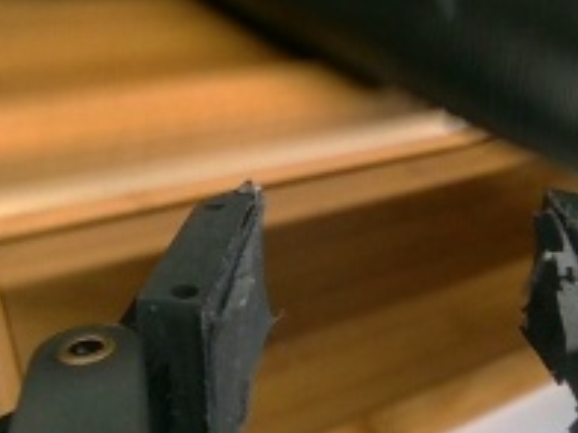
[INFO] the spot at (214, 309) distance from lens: 7.8 cm
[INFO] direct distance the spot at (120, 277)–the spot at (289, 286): 9.4 cm
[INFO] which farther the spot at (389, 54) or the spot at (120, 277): The spot at (120, 277)
